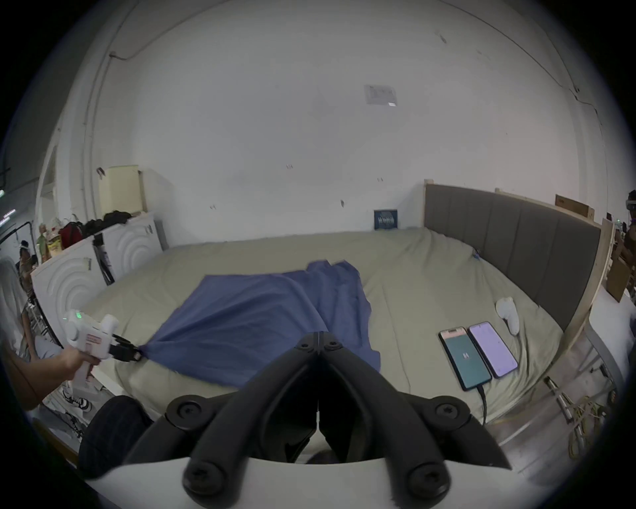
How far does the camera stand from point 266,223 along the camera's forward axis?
1.334 m

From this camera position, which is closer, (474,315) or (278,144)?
(474,315)

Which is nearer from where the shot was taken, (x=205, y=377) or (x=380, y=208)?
(x=205, y=377)

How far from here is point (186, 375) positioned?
11.69 inches

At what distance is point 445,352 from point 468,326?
114 mm

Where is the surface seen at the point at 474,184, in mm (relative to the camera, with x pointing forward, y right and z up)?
(1119, 1287, 577)

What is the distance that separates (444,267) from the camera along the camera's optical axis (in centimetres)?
60.9

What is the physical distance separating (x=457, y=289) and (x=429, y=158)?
3.532 ft

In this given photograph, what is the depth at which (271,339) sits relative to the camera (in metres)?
0.412

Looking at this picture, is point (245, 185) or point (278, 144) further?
point (245, 185)

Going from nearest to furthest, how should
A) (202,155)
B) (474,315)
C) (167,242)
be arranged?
(474,315)
(202,155)
(167,242)

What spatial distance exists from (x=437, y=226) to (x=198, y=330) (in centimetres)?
125.3

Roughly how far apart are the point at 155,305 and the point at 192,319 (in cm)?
25.3

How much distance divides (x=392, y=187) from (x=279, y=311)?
1134 mm

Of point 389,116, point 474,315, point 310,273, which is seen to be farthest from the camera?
point 389,116

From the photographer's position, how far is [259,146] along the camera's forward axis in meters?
1.131

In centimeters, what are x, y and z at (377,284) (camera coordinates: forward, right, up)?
(58.7, 19.3, -9.7)

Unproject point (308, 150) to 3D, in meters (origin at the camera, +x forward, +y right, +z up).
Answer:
(1.140, -0.066, 0.701)

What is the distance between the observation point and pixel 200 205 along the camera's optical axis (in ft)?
4.248

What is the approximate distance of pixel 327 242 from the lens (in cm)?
105.7

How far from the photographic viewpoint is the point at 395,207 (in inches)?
49.49

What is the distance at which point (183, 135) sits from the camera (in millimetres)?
1070

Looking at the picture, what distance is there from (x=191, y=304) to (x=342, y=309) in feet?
1.658
